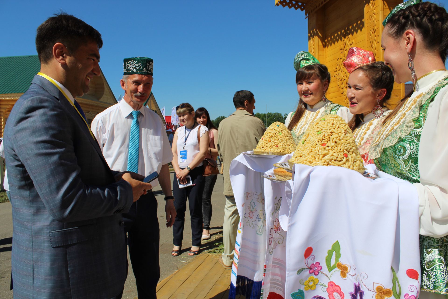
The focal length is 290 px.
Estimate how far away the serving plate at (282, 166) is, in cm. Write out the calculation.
Edges: (273, 164), (292, 171)
Real size: about 10.9 cm
Size in the image = sqrt((292 - 273)^2 + (171 - 164)^2) = 20 px
Depth = focal length * real size / size in the image = 290 * 10.9 / 20 = 158.1 cm
